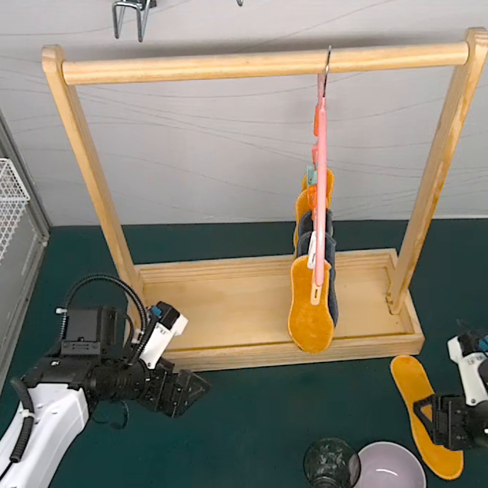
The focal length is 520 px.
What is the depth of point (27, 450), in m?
0.491
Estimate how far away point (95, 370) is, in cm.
60.9
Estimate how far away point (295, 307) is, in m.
0.864
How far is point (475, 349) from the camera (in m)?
0.651
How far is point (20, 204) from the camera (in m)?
0.804
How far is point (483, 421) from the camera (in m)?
0.621
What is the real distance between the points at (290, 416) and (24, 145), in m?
0.778
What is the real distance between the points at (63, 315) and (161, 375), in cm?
15.4
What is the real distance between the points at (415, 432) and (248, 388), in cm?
31.1
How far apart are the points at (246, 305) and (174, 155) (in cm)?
36.2
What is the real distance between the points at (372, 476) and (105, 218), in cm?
58.7
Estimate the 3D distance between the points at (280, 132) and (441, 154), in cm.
38.9
